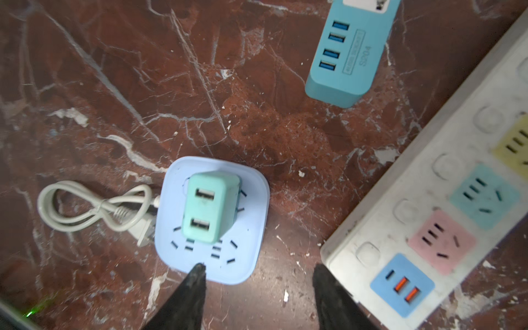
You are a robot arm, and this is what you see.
If you rotated this photo by 180 degrees, would the plug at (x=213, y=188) be the higher of the two, compared with the pale blue socket block at (x=400, y=268)? no
Name the side of the plug where the teal power strip at (x=356, y=30) is, right or left. right
In the camera image, which one lacks the other on its left side: the pale blue socket block at (x=400, y=268) or the plug? the plug
Which side of the photo is the pale blue socket block at (x=400, y=268) not on, right or left? left
To keep a napkin apart from the white power strip at (x=429, y=191), which side of the photo, right or left, should it be placed on? left
